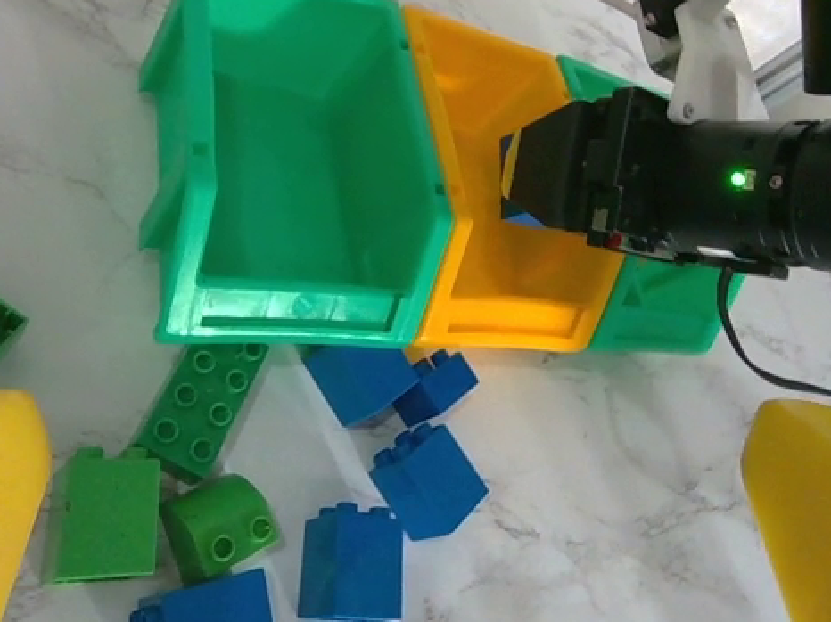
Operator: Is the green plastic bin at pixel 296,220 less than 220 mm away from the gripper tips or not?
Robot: nope
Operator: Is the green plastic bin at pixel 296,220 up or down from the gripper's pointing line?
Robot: down
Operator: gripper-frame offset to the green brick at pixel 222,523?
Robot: 65 mm left; 155 mm down; 100 mm forward
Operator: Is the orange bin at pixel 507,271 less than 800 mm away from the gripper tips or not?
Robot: yep
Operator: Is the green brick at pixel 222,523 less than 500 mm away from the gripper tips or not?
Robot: yep
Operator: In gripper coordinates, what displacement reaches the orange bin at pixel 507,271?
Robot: 68 mm right; 172 mm down; 295 mm forward
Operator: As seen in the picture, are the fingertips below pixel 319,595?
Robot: nope
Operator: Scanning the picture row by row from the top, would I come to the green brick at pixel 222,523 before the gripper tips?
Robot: nope
